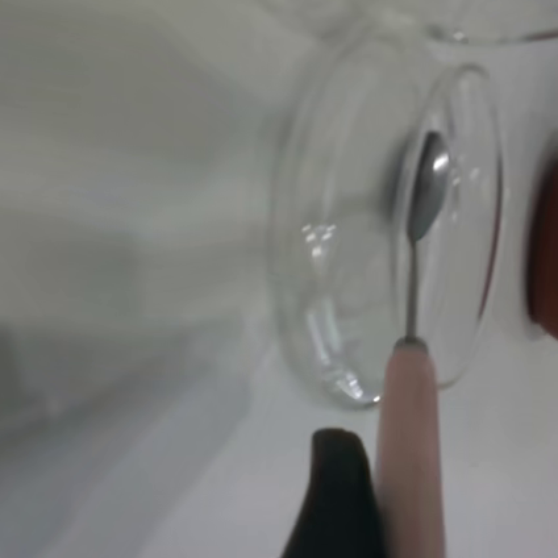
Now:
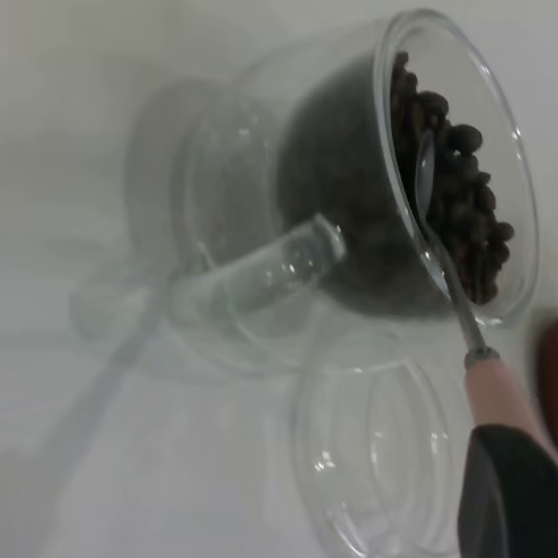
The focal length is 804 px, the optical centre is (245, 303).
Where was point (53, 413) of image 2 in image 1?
out of view
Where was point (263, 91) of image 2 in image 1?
out of view
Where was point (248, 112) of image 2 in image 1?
out of view
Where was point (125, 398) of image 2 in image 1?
out of view
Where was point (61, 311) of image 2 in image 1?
out of view
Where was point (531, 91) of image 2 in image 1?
out of view
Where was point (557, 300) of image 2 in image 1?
out of view
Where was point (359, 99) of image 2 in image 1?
out of view
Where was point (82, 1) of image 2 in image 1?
out of view
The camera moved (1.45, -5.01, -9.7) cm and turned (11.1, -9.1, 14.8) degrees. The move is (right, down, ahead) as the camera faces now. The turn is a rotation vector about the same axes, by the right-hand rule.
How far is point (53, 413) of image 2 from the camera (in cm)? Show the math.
Same point in image 1: out of view, so can't triangulate
Depth by eye ≈ 20.3 cm
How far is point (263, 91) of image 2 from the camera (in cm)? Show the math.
Same point in image 1: out of view, so can't triangulate
Depth by eye ≈ 29.6 cm
